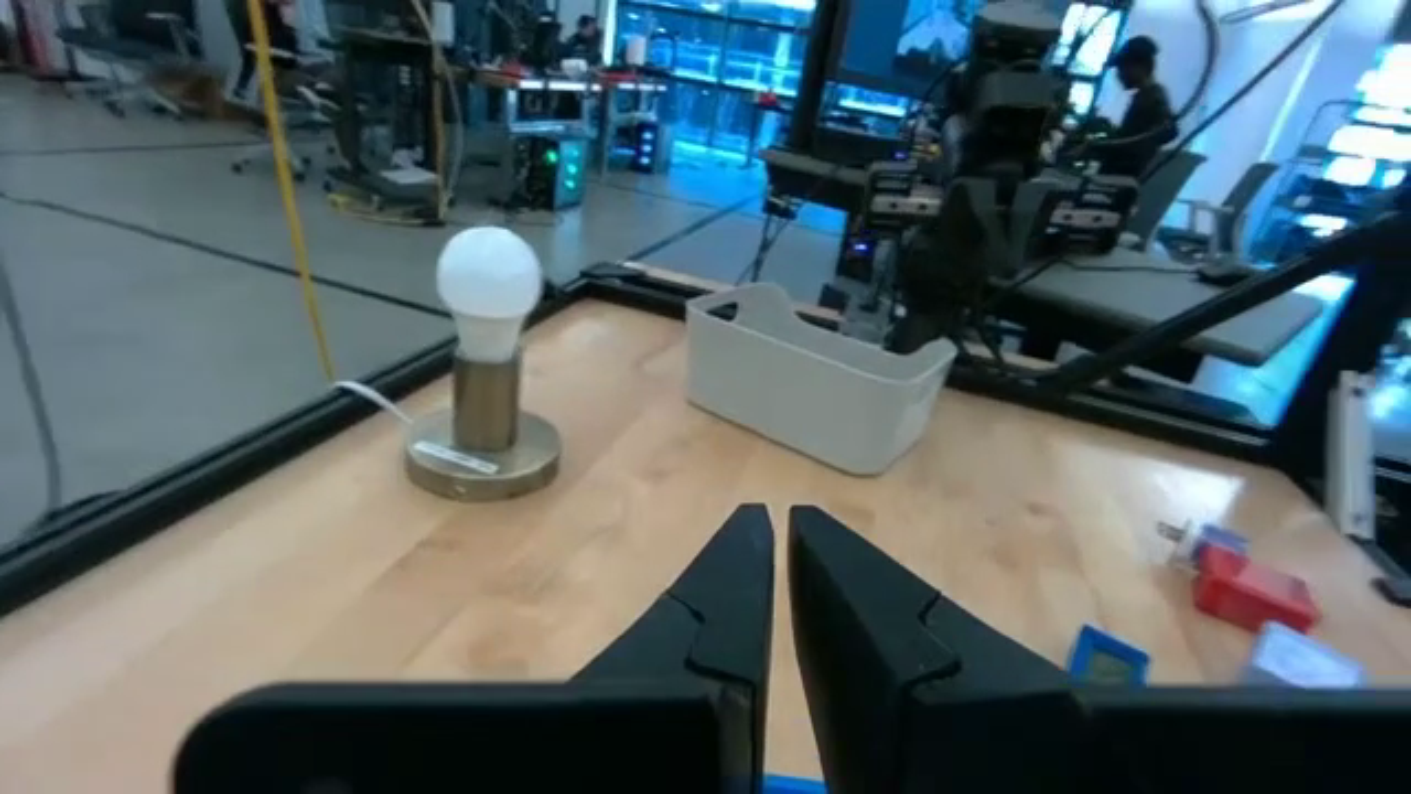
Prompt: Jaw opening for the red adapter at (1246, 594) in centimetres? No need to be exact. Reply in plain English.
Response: Somewhere near 4 cm.

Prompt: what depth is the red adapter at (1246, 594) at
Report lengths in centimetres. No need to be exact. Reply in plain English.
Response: Around 43 cm.

